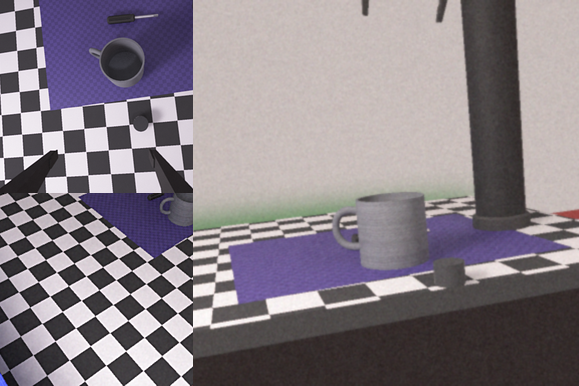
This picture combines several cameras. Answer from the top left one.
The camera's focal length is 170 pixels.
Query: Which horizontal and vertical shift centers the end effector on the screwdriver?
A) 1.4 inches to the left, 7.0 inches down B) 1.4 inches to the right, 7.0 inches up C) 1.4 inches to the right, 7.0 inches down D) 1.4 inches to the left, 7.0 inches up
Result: B)
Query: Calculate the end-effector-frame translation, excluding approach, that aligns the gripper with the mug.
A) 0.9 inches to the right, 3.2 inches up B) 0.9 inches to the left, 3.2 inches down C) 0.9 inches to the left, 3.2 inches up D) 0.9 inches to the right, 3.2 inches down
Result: A)
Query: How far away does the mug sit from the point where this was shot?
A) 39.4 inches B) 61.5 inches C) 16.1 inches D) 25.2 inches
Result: C)
